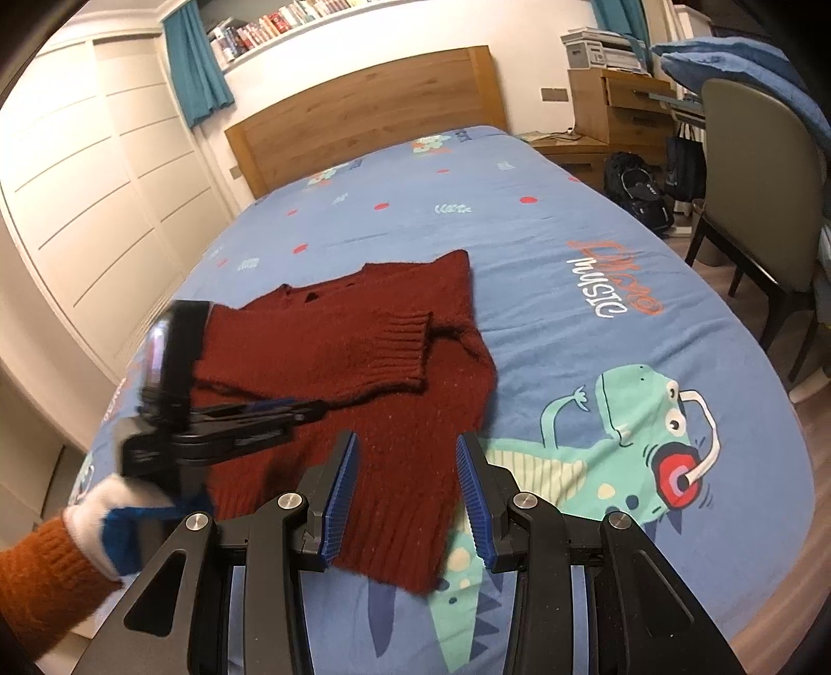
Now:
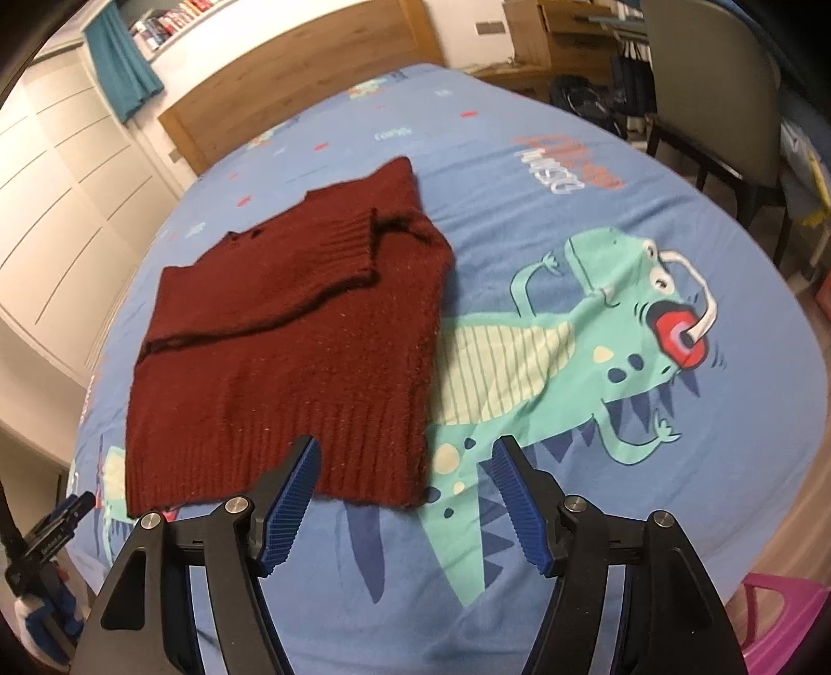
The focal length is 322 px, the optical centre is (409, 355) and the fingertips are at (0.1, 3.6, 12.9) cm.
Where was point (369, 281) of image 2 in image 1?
[417, 388]
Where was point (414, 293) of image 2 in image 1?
[457, 413]
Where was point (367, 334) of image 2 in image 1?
[410, 442]
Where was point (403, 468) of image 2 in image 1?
[424, 564]
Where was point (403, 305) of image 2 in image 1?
[446, 421]
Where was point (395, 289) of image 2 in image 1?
[440, 404]
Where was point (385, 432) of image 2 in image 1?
[413, 531]
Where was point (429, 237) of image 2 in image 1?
[478, 354]
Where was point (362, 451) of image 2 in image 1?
[391, 542]
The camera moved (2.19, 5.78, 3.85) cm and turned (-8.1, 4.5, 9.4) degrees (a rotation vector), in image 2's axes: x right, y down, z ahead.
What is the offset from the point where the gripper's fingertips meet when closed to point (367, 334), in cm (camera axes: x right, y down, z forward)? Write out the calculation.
In image 1: (410, 442)
Lens distortion: small
Corrected for the turn = (410, 442) rotated by (8.1, -4.5, -9.4) degrees = (395, 396)
Shift in y = 396 − 334 = 62 px
Pixels from centre = 396 − 355 = 41 px
Depth = (focal length × move down − pixels from centre × move ahead) / shift = (322 × 5.78 − 41 × 3.85) / 62 = (1861.16 − 157.85) / 62 = 1703.31 / 62 = 27.5 cm
Right of the camera = (x − centre x) × depth / focal length = (367 − 409) × 27.5 / 322 = -3.6 cm
Down from the camera = (y − centre y) × depth / focal length = (334 − 355) × 27.5 / 322 = -1.8 cm
From the fingertips = (right, down, depth) − fingertips = (-3.6, -1.8, 27.5) − (0.1, 3.6, 12.9) = (-3.7, -5.4, 14.6) cm
Would closing now pinch that exact spot? no
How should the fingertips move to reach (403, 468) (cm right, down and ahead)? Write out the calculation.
In image 1: (424, 564)
Lens distortion: too large to triangulate
Depth ≈ 19.8 cm
Right of the camera ≈ -0.4 cm
Down from the camera ≈ 7.2 cm
From the fingertips = (right, down, depth) − fingertips = (-0.4, 7.2, 19.8) − (0.1, 3.6, 12.9) = (-0.5, 3.6, 6.9) cm
Would closing now pinch that exact spot? no
